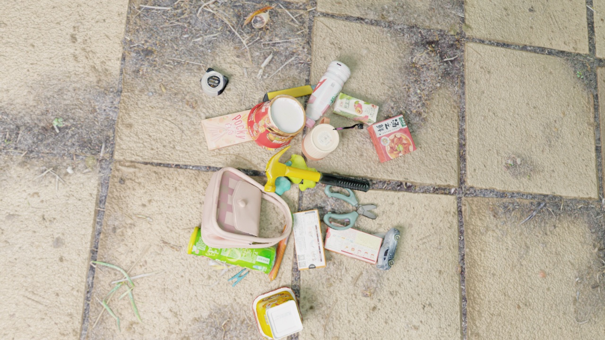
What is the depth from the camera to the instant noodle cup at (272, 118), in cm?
114.0
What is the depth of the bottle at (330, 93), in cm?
121.5
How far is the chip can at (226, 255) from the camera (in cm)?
109.7
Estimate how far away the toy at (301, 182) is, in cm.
118.8
